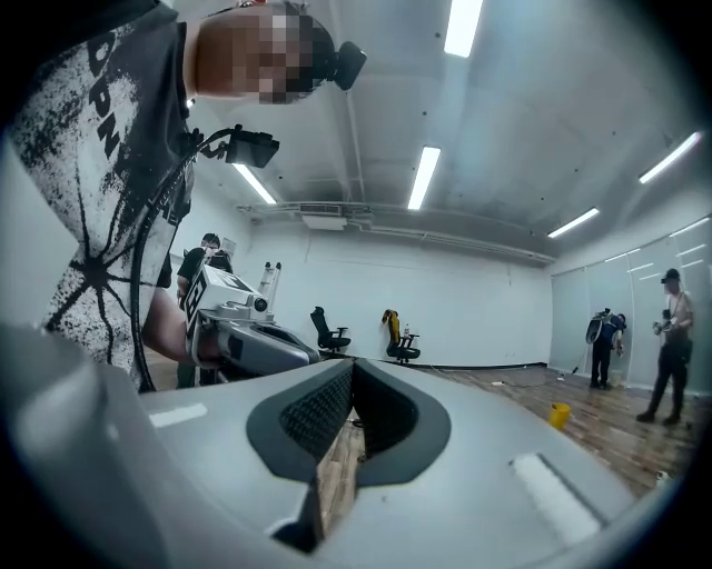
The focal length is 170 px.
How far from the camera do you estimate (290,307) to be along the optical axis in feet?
12.767

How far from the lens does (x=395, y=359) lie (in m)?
3.314

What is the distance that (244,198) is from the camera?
3550 millimetres

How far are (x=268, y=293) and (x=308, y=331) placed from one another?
1453 millimetres

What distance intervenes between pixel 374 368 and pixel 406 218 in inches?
160.40

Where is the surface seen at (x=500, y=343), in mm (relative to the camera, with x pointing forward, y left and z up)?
(3092, -3330, -1508)

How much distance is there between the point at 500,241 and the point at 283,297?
5.636 meters

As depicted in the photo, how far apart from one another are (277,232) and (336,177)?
2.597m

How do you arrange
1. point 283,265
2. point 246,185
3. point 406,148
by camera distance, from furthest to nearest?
point 283,265 → point 246,185 → point 406,148

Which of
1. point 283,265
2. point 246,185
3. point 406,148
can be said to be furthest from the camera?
point 283,265

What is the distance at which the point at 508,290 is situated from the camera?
3.414m

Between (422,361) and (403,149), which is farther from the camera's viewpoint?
(422,361)

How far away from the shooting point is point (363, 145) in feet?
7.110

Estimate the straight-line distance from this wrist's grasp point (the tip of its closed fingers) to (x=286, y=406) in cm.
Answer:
5.7

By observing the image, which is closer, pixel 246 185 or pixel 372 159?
pixel 372 159

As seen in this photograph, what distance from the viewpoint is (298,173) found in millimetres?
2843

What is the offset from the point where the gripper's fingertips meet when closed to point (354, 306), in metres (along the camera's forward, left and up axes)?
(3.638, 0.070, -0.545)

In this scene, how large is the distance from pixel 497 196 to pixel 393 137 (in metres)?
2.283

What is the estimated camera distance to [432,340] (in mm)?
3343

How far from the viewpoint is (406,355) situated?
3174 mm

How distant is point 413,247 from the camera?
3.947 meters

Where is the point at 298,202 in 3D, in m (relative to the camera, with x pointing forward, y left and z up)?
(3.443, 1.317, 1.720)

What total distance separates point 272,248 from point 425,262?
4103 mm

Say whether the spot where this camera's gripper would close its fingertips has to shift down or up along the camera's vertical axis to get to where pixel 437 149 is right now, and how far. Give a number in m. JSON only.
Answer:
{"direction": "up", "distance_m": 1.687}

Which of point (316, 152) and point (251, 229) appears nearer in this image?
point (316, 152)

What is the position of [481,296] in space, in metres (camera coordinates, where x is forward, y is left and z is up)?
(3.479, -2.949, -0.395)

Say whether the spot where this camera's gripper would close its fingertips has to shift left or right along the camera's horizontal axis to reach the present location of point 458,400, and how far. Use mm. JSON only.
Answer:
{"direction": "right", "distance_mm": 49}
